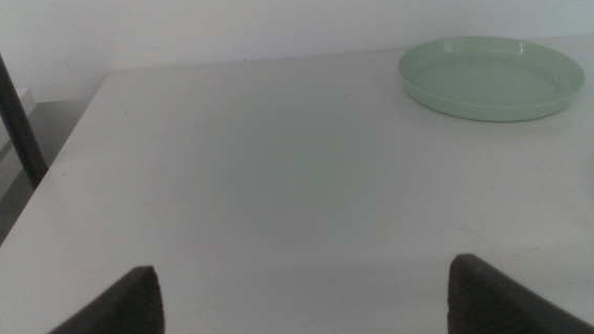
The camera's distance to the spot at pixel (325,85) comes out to 21.7 inches.
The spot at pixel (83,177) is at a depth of 16.2 inches.
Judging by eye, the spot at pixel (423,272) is 11.8 inches from the camera.
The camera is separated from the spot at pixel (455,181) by 15.0 inches.
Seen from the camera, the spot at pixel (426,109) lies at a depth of 19.2 inches.
